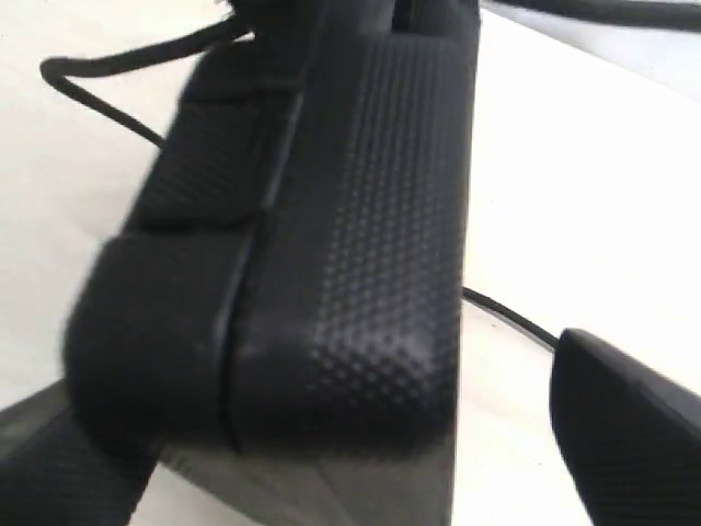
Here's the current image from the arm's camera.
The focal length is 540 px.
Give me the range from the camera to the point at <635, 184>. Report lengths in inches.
17.2 in.
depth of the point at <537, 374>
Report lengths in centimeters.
10.1 cm.
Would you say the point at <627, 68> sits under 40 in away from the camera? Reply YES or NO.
YES.
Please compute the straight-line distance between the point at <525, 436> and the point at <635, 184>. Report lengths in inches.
15.4 in.
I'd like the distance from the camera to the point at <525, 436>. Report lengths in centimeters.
10.7 cm.
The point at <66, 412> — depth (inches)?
3.1 in.
